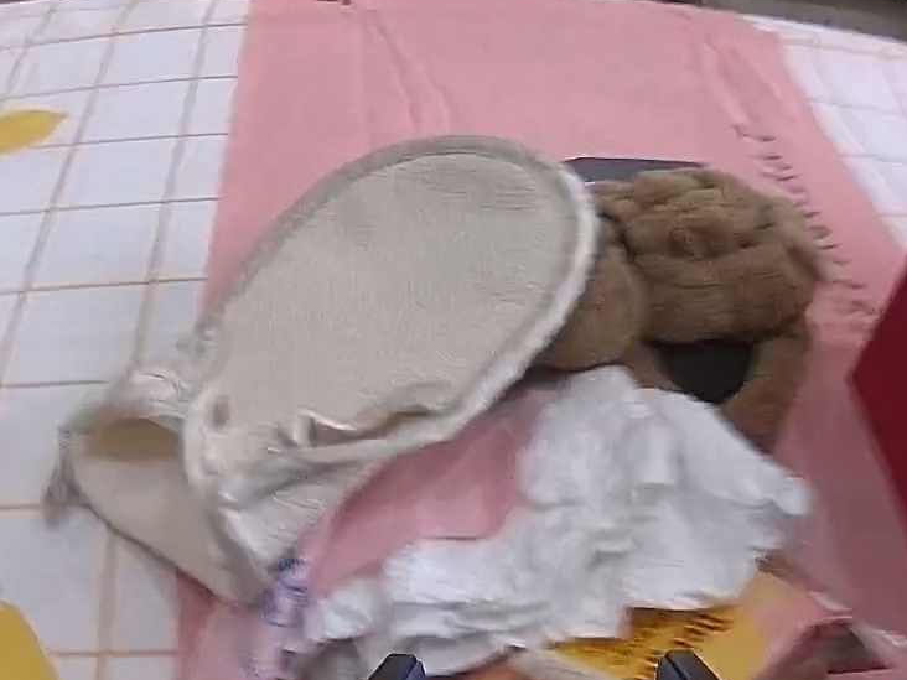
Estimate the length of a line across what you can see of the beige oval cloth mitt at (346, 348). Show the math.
Real size ~ 15.9 cm
Endpoints: (145, 545), (543, 157)
Size in the image = sqrt((543 - 145)**2 + (545 - 157)**2) = 556 px
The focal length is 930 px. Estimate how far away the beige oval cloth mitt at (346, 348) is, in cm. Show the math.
Depth = focal length * real size / size in the image = 930 * 15.9 / 556 = 26.6 cm
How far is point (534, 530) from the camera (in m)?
0.217
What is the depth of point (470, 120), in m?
0.398
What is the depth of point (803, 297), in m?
0.289
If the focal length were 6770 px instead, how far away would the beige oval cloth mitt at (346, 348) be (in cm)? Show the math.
Depth = focal length * real size / size in the image = 6770 * 15.9 / 556 = 193.6 cm
